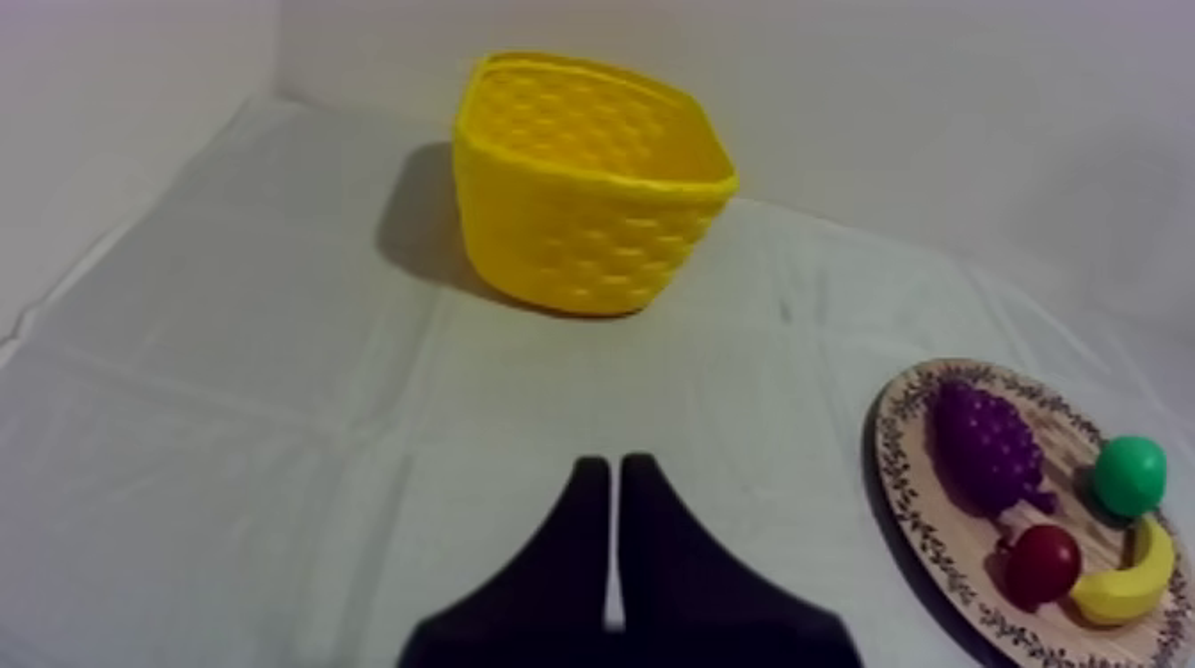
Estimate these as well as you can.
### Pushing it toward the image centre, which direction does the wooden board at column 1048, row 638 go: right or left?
left

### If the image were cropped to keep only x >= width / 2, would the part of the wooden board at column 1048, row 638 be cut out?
no

